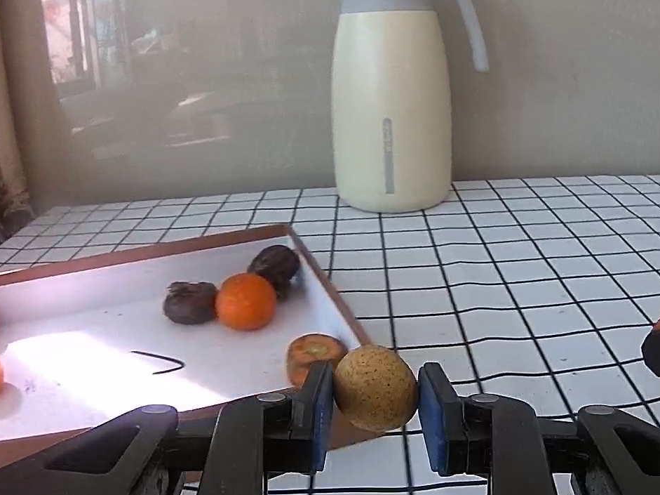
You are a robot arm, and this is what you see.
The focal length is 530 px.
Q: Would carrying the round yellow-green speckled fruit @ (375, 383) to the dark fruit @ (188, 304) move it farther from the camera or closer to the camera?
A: farther
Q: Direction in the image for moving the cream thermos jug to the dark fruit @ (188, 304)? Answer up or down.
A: down
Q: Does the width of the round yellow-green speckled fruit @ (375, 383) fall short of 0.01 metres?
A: no
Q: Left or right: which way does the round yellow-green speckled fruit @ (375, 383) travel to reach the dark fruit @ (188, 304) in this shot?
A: left
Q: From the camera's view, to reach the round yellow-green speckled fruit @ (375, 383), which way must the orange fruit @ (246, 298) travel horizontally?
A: right
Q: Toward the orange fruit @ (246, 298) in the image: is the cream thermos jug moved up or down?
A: down
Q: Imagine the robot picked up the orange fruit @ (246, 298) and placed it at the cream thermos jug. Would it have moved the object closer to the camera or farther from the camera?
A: farther
